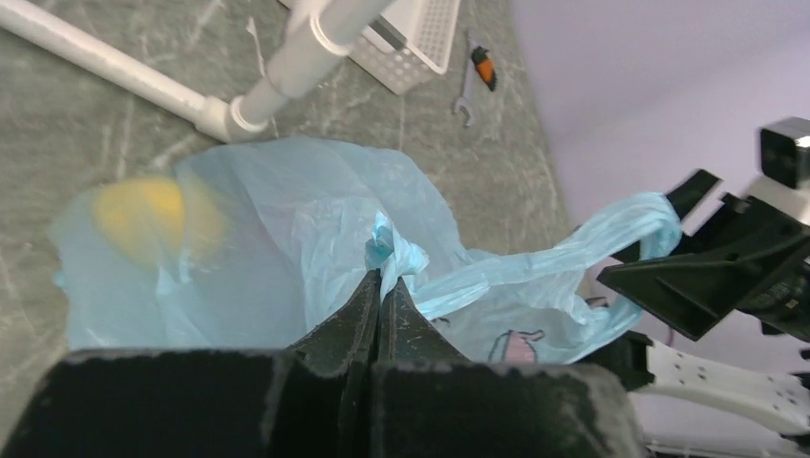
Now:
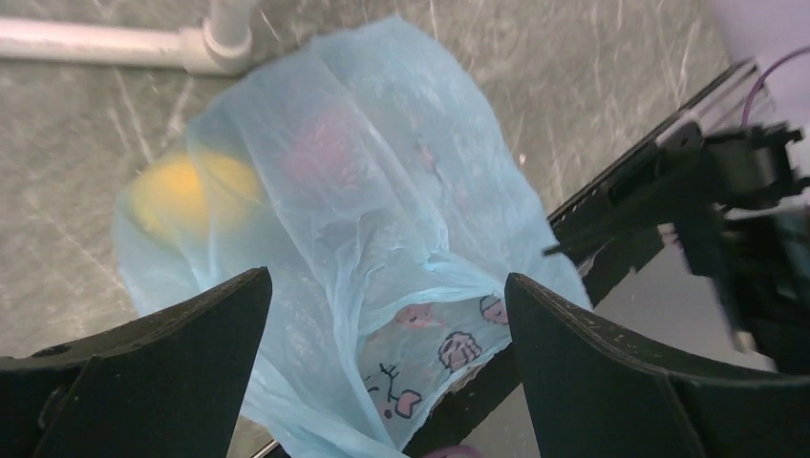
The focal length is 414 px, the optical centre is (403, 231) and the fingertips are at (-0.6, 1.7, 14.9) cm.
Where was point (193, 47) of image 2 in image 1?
[213, 112]
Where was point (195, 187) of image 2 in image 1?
[178, 209]
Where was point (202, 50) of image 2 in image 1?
[219, 117]
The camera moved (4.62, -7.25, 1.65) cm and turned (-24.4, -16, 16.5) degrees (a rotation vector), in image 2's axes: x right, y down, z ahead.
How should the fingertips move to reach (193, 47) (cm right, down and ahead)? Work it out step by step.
Same point in image 1: (213, 112)
Lens distortion: small
Without the rotation = (213, 112) rotated by (24.4, 16, -16.5) degrees = (261, -37)
Shift in y = -37 - 47 = -84 px
Pixels from centre = -37 - 231 = -268 px
Depth = (focal length * move down - pixels from centre * move ahead) / shift = (414 * (-7.25) - (-268) * 1.65) / (-84) = (-3001.5 - (-442.2)) / (-84) = -2559.3 / (-84) = 30.5 cm
Right of the camera ~ -15.7 cm
Down from the camera ~ -13.8 cm
From the fingertips = (right, down, depth) - fingertips = (-15.7, -13.8, 30.5) - (-0.6, 1.7, 14.9) = (-15.1, -15.5, 15.6) cm
Between the fingers? no
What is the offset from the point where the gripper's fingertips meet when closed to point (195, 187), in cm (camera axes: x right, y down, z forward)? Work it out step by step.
Same point in image 1: (178, 209)
Lens distortion: small
Without the rotation = (178, 209) rotated by (24.4, 16, -16.5) degrees = (277, 82)
Shift in y = 82 - 187 = -105 px
Pixels from centre = 82 - 231 = -149 px
Depth = (focal length * move down - pixels from centre * move ahead) / shift = (414 * (-7.25) - (-149) * 1.65) / (-105) = (-3001.5 - (-245.85)) / (-105) = -2755.65 / (-105) = 26.2 cm
Right of the camera = (x - centre x) * depth / focal length = (195 - 403) * 26.2 / 414 = -13.2 cm
Down from the camera = (y - centre y) * depth / focal length = (187 - 231) * 26.2 / 414 = -2.8 cm
From the fingertips = (right, down, depth) - fingertips = (-13.2, -2.8, 26.2) - (-0.6, 1.7, 14.9) = (-12.6, -4.5, 11.3) cm
Between the fingers? no
